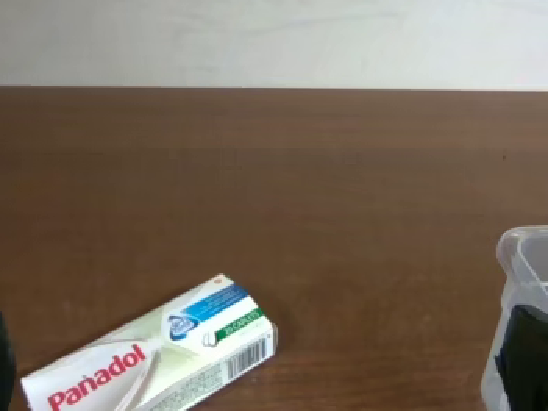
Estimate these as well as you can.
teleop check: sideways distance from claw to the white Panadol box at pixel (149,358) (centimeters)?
Just about 5.6 centimeters to the left.
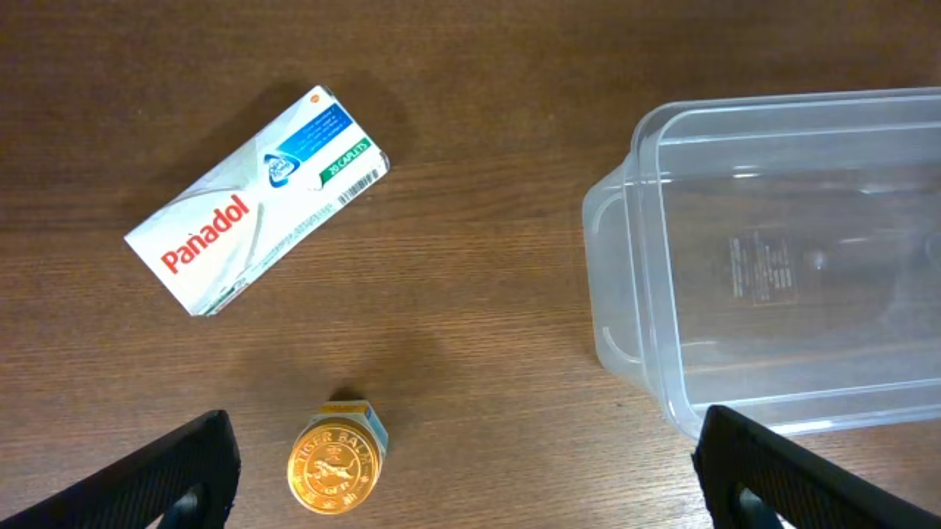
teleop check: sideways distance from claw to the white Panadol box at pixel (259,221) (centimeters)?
Just about 10.2 centimeters to the left.
